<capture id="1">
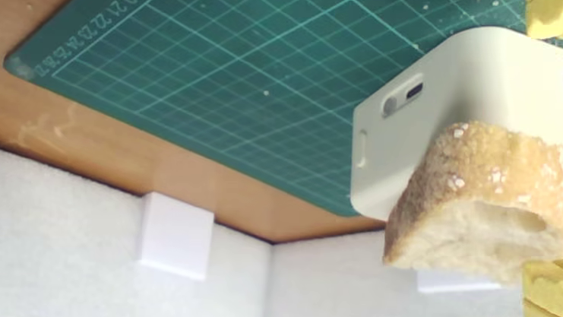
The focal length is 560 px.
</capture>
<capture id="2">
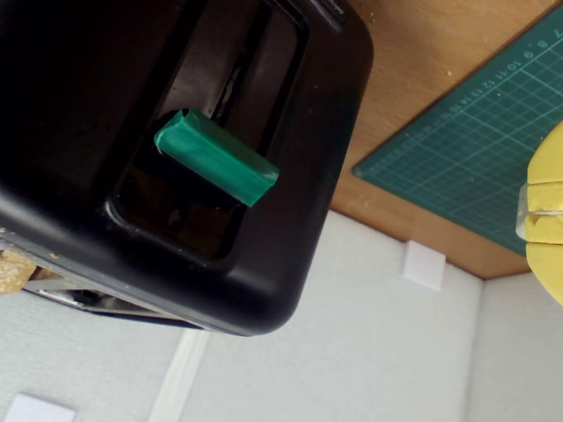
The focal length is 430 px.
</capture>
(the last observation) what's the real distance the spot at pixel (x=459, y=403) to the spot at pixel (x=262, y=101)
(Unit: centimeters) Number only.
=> 67.6
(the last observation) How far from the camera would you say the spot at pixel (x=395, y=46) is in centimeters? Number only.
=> 42.2
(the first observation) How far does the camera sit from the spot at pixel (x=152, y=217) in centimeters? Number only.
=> 52.7
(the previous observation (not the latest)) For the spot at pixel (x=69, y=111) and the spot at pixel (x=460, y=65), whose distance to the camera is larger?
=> spot at pixel (x=69, y=111)
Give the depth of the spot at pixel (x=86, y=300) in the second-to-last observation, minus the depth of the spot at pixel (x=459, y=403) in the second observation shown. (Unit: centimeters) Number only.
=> -26.3
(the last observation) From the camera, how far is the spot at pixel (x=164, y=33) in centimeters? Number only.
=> 24.6
